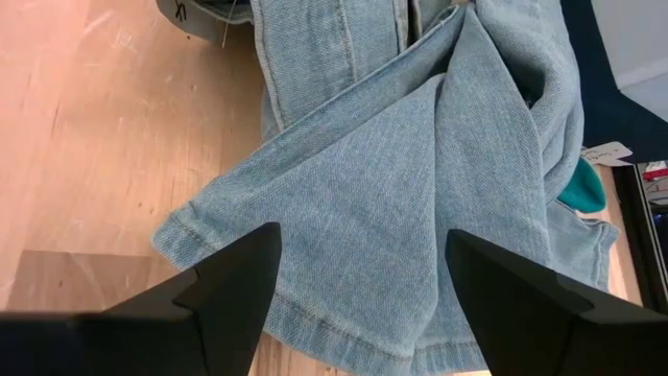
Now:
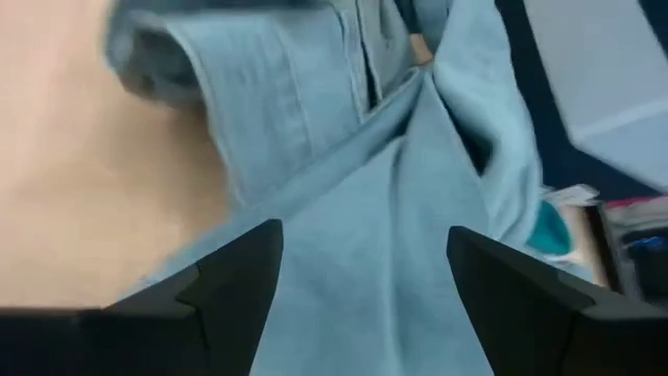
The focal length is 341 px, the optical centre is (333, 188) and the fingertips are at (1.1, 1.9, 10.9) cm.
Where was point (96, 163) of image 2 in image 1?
[133, 93]
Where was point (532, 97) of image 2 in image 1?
[576, 40]
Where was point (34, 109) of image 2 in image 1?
[69, 33]
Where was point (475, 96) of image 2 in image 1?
[523, 29]
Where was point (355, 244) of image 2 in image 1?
[396, 174]
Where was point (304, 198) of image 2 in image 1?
[342, 125]
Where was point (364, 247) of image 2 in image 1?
[407, 176]
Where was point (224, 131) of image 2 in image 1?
[269, 50]
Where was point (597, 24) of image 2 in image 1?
out of view
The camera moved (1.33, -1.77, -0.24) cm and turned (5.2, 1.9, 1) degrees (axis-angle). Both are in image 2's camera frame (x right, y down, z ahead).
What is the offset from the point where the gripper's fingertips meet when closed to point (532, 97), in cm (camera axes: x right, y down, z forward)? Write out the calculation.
Same point in image 1: (576, 40)
Lens distortion: small
Corrected for the turn = (576, 40) rotated by (-5.2, -1.9, -1) degrees = (549, 74)
Parallax in y = 74 - 97 = -23 px
Pixels from centre = 74 - 188 = -114 px
Depth = (focal length * move down - pixels from centre * move ahead) / parallax = (341 * (-1.77) - (-114) * (-0.24)) / (-23) = (-603.57 - 27.36) / (-23) = -630.93 / (-23) = 27.4 cm
Right of the camera: about 16.3 cm
Down from the camera: about -7.4 cm
Offset = (right, down, depth) - fingertips = (16.3, -7.4, 27.4) - (1.1, 1.9, 10.9) = (15.2, -9.3, 16.5) cm
Between the fingers? no
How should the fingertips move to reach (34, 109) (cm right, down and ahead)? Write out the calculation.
Same point in image 1: (69, 33)
Lens distortion: small
Corrected for the turn = (69, 33) rotated by (-5.2, -1.9, -1) degrees = (58, 70)
Parallax in y = 70 - 109 = -39 px
Pixels from centre = 70 - 188 = -118 px
Depth = (focal length * move down - pixels from centre * move ahead) / parallax = (341 * (-1.77) - (-118) * (-0.24)) / (-39) = (-603.57 - 28.32) / (-39) = -631.89 / (-39) = 16.2 cm
Right of the camera: about -14.4 cm
Down from the camera: about -3.8 cm
Offset = (right, down, depth) - fingertips = (-14.4, -3.8, 16.2) - (1.1, 1.9, 10.9) = (-15.5, -5.7, 5.3) cm
Between the fingers? no
